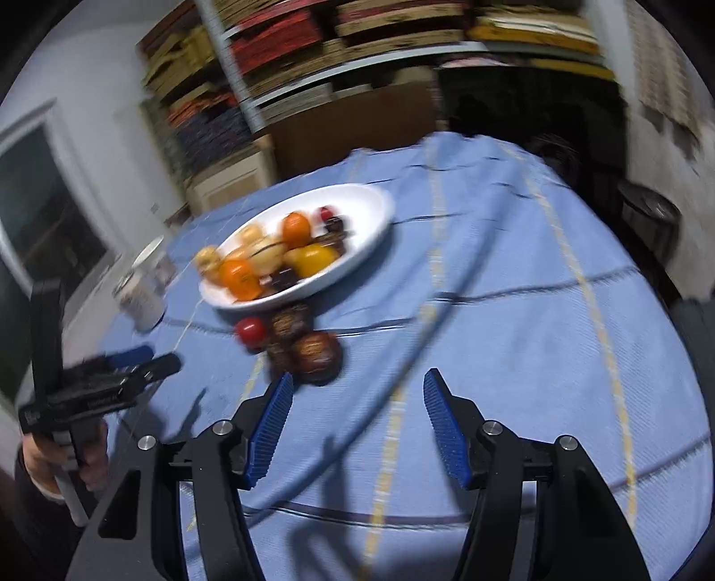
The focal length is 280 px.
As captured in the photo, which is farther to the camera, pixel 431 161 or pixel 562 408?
pixel 431 161

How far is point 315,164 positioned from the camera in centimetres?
124.1

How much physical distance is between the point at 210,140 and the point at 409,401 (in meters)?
1.789

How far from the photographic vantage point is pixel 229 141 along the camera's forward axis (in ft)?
4.169

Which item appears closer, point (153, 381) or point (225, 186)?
point (153, 381)

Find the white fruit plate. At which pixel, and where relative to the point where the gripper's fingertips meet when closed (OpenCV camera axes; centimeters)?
(357, 250), offset (-0.2, -8.5, 11.3)

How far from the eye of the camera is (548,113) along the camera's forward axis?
1.403 metres

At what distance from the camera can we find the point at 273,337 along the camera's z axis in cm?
22.7

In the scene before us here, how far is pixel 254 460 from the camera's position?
6.7cm

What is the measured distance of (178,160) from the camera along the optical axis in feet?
4.296

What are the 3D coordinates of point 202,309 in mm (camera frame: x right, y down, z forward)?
(-212, 7, 330)

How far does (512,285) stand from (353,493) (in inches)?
7.72

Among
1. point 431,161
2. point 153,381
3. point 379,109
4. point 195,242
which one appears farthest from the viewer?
point 379,109

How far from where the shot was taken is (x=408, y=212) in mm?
337

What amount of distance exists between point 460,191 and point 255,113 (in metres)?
1.329

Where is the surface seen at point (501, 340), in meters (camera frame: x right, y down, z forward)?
(0.102, 0.025, 0.177)

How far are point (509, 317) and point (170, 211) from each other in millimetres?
1804

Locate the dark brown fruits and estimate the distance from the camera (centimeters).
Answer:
(315,353), 19.8 centimeters

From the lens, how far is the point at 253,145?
1.197m
